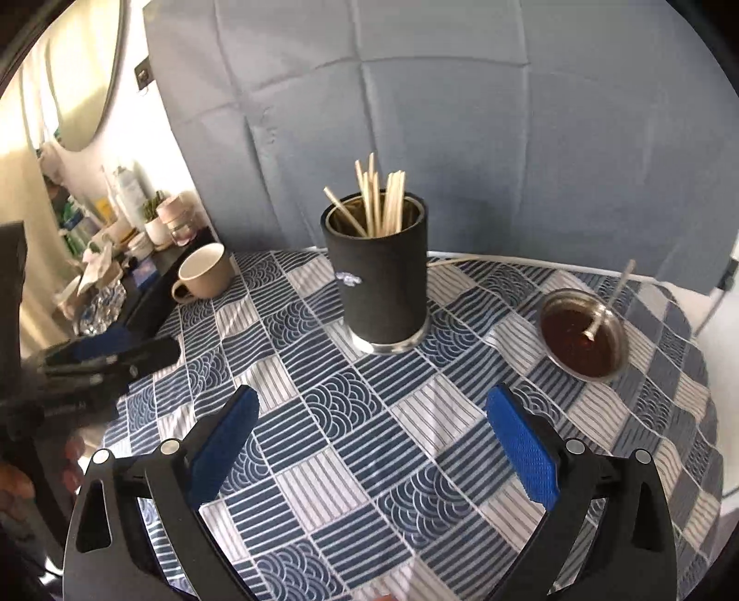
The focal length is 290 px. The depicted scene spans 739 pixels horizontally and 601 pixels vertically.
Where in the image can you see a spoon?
(624, 278)

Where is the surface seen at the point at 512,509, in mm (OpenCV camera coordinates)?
(140, 196, 198)

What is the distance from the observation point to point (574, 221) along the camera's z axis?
1.109 feet

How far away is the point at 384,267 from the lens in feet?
0.85

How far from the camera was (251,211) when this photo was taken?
47.8 centimetres

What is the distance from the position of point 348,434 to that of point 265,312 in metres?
0.24

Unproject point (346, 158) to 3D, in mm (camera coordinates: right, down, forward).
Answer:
(-32, -213, 368)

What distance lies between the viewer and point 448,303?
0.39m

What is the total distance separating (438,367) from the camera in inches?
12.84

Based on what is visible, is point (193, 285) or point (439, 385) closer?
point (439, 385)

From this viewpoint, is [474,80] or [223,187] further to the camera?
[223,187]

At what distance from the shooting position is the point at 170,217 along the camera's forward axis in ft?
1.49

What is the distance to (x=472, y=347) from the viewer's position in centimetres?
33.7

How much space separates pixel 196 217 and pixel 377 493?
0.60 meters

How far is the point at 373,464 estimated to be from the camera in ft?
0.84

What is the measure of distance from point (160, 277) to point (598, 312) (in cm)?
73.1

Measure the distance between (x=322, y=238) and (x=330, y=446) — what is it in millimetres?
351

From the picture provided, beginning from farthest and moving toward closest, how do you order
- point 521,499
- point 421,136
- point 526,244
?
point 526,244 > point 421,136 > point 521,499
